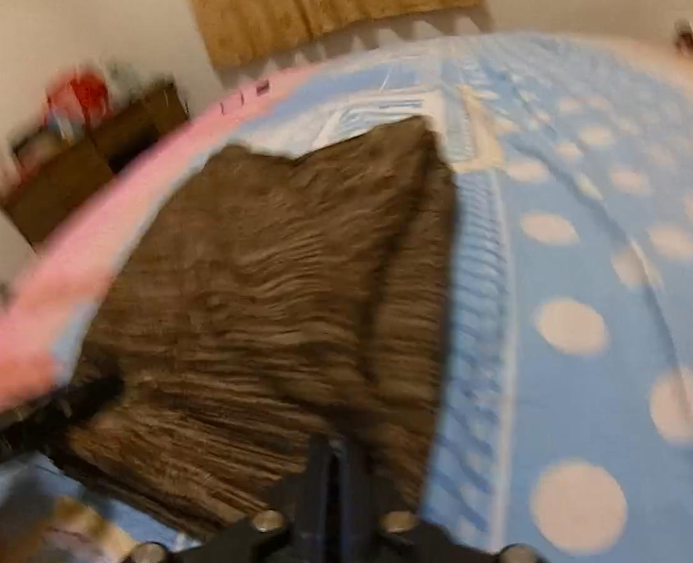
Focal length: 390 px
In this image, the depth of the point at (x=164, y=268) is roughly 20.6 cm.
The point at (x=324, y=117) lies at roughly 47.9 cm from the camera.
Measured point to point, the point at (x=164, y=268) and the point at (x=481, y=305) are 17.0 cm apart.
